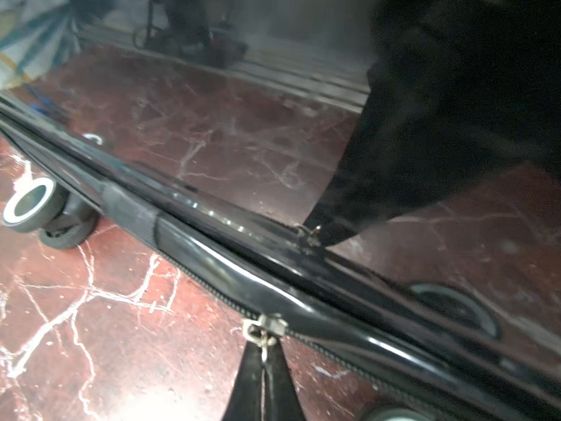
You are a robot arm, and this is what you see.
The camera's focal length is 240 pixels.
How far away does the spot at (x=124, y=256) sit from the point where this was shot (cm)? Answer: 22.7
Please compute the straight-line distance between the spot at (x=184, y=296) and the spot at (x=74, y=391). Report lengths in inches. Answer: 4.1
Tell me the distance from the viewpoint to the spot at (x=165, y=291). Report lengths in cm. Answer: 21.1
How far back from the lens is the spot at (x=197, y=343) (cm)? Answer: 19.2
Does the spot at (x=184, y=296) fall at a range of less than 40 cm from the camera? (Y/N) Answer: Y
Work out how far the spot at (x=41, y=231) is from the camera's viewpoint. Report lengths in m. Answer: 0.223
